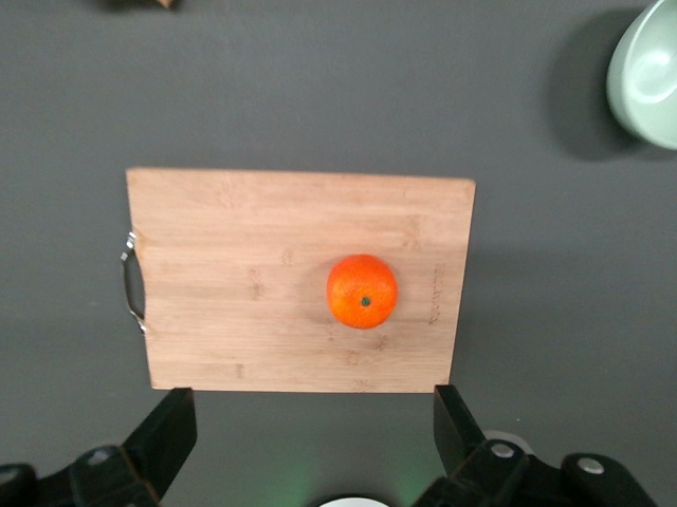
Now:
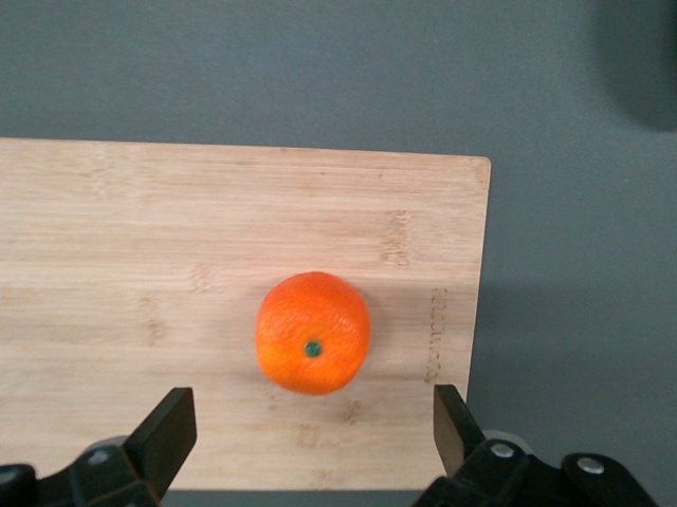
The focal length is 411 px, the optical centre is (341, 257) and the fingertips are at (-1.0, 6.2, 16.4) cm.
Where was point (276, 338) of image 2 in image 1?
[344, 295]
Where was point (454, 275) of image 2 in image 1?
[449, 255]
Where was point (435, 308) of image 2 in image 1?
[436, 277]
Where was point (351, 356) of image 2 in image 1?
[387, 305]
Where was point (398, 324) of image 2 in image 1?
[413, 287]
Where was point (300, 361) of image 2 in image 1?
[358, 308]
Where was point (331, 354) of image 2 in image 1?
[376, 304]
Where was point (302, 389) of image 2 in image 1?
[357, 325]
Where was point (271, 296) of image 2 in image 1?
[337, 269]
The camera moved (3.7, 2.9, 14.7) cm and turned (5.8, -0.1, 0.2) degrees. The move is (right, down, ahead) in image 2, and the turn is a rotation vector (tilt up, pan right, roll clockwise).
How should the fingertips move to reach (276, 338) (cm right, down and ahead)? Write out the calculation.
Match in image 1: (344, 295)
Lens distortion: small
Without the rotation = (344, 295) rotated by (-5.8, 0.1, -0.2) degrees = (345, 337)
Parallax in x = 345 - 276 = 69 px
Pixels from centre = 345 - 341 = 4 px
Depth = (focal length * move right - pixels from centre * move ahead) / parallax = (411 * 3.7 - 4 * 14.7) / 69 = (1520.7 - 58.8) / 69 = 1461.9 / 69 = 21.2 cm
Right of the camera = (x - centre x) * depth / focal length = (276 - 341) * 21.2 / 411 = -3.4 cm
Down from the camera = (y - centre y) * depth / focal length = (338 - 257) * 21.2 / 411 = 4.2 cm
Offset = (right, down, depth) - fingertips = (-3.4, 4.2, 21.2) - (-1.0, 6.2, 16.4) = (-2.4, -2.0, 4.8) cm
Is that point where the fingertips would close? no
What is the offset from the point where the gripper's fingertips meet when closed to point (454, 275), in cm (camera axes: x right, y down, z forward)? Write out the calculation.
Match in image 1: (449, 255)
Lens distortion: small, but the parallax is too slight for a reliable depth
Depth ≈ 26.9 cm
Right of the camera = (x - centre x) * depth / focal length = (454 - 341) * 26.9 / 411 = 7.4 cm
Down from the camera = (y - centre y) * depth / focal length = (275 - 257) * 26.9 / 411 = 1.2 cm
Offset = (right, down, depth) - fingertips = (7.4, 1.2, 26.9) - (-1.0, 6.2, 16.4) = (8.4, -5.0, 10.5) cm
Is that point where the fingertips would close? no
